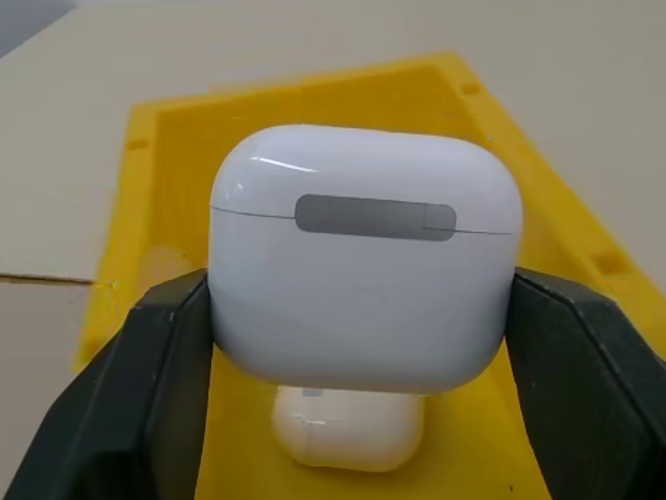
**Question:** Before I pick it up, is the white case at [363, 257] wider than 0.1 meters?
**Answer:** Nope.

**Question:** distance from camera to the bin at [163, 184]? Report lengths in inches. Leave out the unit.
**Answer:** 6.9

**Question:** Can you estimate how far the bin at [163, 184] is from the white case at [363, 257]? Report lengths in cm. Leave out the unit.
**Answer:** 10.5

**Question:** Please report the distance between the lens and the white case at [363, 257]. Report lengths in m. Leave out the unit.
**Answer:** 0.087

